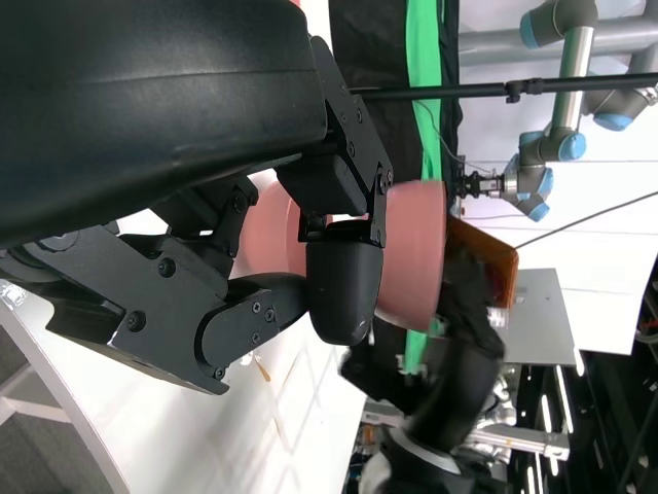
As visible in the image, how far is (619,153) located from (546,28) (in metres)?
0.946

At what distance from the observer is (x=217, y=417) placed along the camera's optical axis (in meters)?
0.339

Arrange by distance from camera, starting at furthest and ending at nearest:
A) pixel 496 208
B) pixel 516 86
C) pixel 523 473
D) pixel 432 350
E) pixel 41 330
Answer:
1. pixel 523 473
2. pixel 496 208
3. pixel 516 86
4. pixel 432 350
5. pixel 41 330

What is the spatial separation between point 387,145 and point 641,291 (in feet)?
6.671

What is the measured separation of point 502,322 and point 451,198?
0.473m

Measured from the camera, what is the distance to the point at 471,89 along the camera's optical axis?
78.6cm

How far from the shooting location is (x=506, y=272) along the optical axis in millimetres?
1132

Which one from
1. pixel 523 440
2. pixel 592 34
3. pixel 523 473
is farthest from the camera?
pixel 523 473

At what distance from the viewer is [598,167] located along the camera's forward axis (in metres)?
1.933

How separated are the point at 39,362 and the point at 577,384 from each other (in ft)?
17.803

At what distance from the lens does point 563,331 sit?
1.445 metres

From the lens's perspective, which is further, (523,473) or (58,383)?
(523,473)

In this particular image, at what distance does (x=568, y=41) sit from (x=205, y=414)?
1.392m

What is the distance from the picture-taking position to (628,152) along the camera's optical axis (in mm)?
1868

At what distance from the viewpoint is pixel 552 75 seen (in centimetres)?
168.1

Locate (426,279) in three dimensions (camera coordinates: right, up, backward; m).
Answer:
(0.058, -0.020, -0.257)

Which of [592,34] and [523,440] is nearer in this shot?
[592,34]

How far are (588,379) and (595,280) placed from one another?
302.4 centimetres

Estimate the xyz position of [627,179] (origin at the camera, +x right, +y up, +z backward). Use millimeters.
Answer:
(1403, 325, -1931)

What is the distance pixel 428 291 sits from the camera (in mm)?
257

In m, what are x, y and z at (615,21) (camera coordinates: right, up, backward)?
(1.007, 0.812, -1.448)

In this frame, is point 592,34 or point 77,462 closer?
point 77,462

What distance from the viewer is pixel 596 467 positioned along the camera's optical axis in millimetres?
4282
